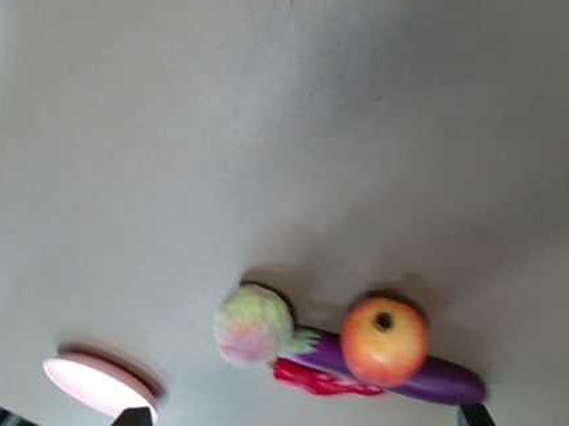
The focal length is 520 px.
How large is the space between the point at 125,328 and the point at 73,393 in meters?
0.290

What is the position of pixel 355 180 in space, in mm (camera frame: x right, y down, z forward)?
(52, -24, 376)

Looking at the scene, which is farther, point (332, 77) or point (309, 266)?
point (309, 266)

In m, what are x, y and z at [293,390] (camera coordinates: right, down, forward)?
(0.013, 0.234, 0.673)

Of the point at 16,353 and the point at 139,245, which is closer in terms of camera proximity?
the point at 139,245

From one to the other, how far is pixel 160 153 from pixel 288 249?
0.135m

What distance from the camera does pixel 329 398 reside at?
2.137 feet

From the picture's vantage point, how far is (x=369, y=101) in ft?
1.064

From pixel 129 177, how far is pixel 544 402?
456 mm

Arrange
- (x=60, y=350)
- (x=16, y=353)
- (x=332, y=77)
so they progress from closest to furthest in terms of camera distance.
(x=332, y=77) < (x=60, y=350) < (x=16, y=353)

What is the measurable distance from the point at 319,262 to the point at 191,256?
0.141 metres

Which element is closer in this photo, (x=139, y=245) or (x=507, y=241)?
(x=507, y=241)

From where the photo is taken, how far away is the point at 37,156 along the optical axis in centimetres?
50.0

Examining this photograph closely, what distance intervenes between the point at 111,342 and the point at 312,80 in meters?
0.586

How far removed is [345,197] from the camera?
39.2cm

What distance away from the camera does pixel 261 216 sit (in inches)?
17.48

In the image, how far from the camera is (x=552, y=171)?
1.011ft

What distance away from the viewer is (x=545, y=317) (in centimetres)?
40.3

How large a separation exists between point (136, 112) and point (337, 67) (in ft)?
0.571

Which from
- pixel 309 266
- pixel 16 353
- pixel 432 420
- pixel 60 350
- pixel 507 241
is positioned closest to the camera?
pixel 507 241

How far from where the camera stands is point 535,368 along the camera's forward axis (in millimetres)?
456

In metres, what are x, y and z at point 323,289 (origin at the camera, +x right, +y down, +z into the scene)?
(0.037, 0.073, 0.490)

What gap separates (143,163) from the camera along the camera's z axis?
17.79 inches
